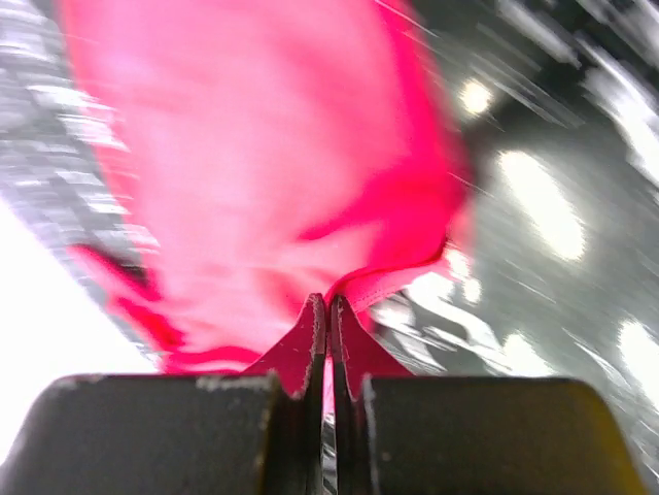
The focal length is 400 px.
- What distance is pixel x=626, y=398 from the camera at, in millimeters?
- 189 mm.
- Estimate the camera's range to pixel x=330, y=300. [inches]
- 5.5 in.
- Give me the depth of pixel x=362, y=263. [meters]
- 0.225 m.
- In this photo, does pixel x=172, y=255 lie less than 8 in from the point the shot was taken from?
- No.
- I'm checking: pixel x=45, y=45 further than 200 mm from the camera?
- Yes.
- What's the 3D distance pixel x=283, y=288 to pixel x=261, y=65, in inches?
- 6.4 in.
